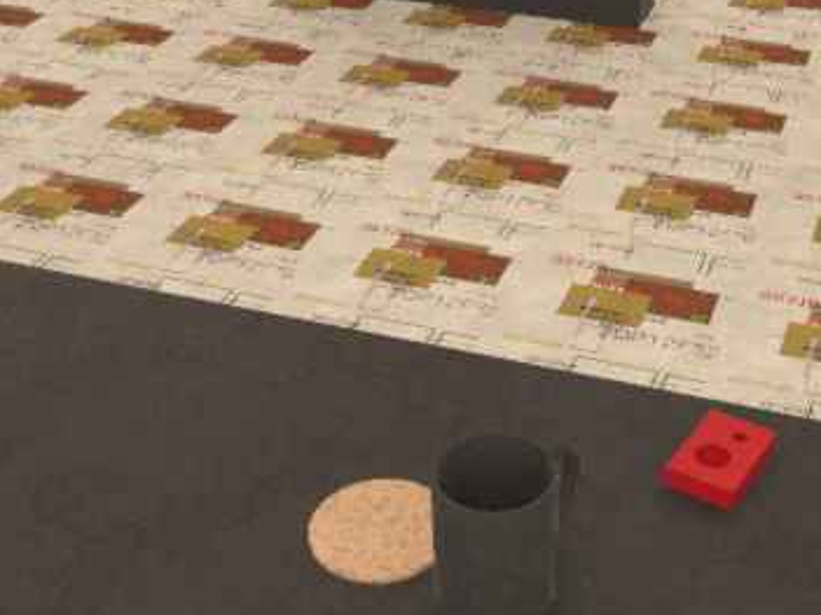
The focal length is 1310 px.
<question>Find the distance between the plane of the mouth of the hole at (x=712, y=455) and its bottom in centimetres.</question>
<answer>Approximately 1.3 centimeters.</answer>
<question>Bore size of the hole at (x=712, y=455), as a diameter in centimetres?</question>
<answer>Approximately 2.4 centimeters.</answer>
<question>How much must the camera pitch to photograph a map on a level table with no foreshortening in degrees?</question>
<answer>Approximately 57°.</answer>
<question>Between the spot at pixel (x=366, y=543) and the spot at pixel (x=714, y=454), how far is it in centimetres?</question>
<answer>Approximately 23.8 centimeters.</answer>
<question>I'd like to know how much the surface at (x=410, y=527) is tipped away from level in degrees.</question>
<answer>Approximately 0°.</answer>
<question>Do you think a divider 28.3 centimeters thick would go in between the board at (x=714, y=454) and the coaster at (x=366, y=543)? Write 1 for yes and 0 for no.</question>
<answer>0</answer>
